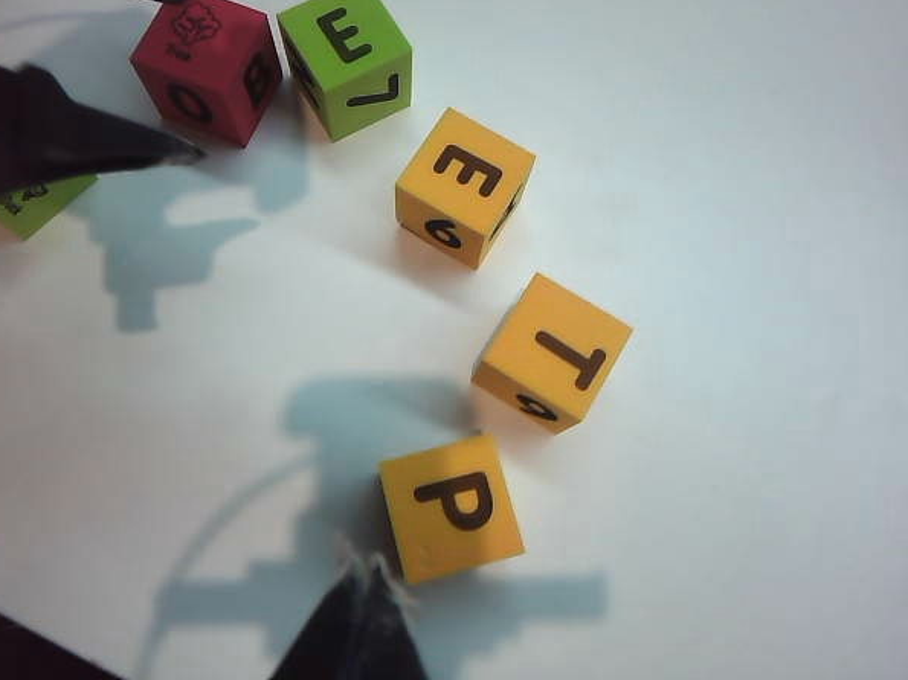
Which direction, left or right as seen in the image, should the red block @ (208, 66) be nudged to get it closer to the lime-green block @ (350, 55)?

right

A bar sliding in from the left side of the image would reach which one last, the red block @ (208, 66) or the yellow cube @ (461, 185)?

the yellow cube

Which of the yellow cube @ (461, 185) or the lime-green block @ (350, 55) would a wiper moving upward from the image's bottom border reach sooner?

the yellow cube

